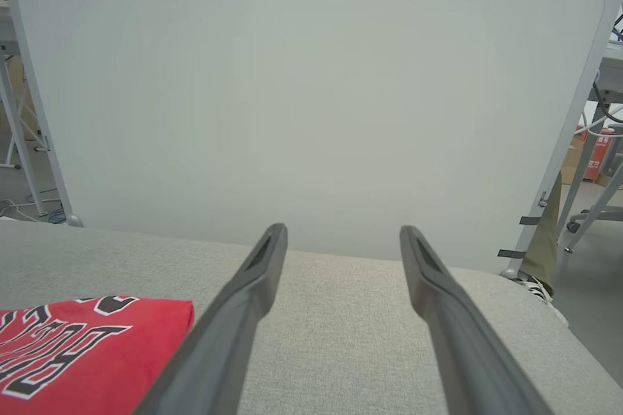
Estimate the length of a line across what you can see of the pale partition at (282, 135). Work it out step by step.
Real size ≈ 117.8 cm
Edges: (52, 135), (558, 135)
Size in pixels = 558 - 52 = 506 px
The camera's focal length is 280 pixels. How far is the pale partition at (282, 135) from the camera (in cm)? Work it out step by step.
Distance from the camera = focal length * real size / size in pixels = 280 * 117.8 / 506 = 65.2 cm
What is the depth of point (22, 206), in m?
1.32
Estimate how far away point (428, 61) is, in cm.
53.6
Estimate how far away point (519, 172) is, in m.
0.61
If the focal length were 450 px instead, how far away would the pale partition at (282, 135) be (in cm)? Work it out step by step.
Distance from the camera = focal length * real size / size in pixels = 450 * 117.8 / 506 = 104.8 cm
